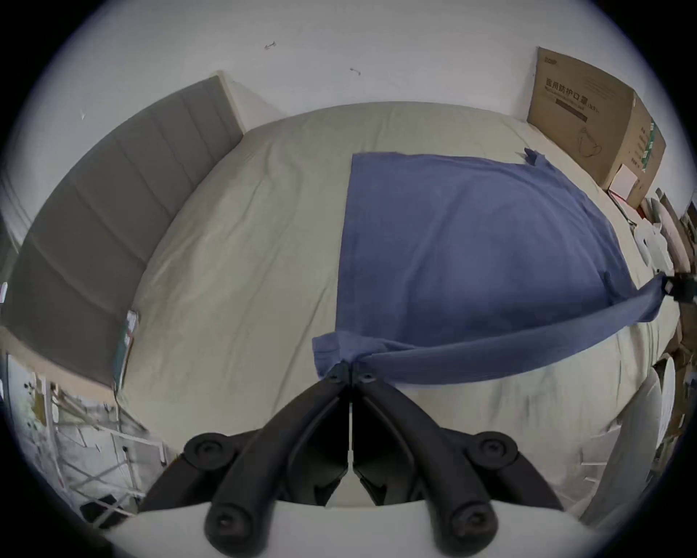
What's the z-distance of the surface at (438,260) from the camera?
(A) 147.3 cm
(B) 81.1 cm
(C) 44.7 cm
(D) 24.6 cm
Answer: D
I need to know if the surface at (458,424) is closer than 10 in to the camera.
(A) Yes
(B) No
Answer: A
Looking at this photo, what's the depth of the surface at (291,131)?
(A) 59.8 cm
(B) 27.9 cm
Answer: A
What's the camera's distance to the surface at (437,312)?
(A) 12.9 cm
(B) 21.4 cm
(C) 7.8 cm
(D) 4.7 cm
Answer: B
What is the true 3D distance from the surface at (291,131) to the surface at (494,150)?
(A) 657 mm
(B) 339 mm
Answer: A
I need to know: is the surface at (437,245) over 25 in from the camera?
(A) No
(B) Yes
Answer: A
